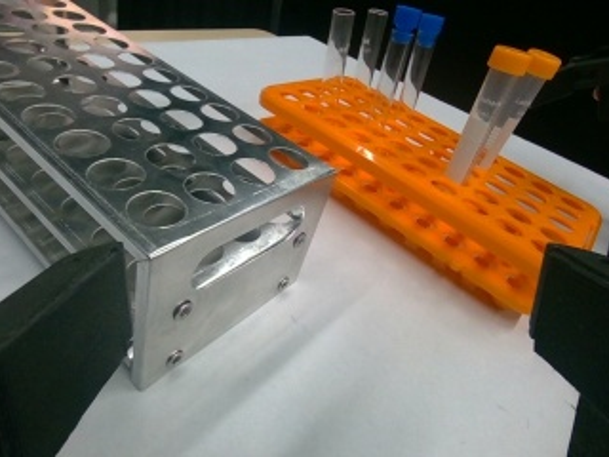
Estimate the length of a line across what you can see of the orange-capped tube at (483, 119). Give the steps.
Real size ≈ 8.2 cm
Endpoints: (457, 182), (514, 49)
Size in pixels = √((514 - 457)² + (182 - 49)²) = 145 px
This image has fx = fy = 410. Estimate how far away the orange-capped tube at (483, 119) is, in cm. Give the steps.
Distance from the camera = focal length × real size / size in pixels = 410 × 8.2 / 145 = 23.2 cm
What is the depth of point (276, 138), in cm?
19.9
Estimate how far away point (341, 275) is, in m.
0.25
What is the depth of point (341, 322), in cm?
21.8
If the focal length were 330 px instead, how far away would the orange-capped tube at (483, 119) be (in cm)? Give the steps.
Distance from the camera = focal length × real size / size in pixels = 330 × 8.2 / 145 = 18.7 cm
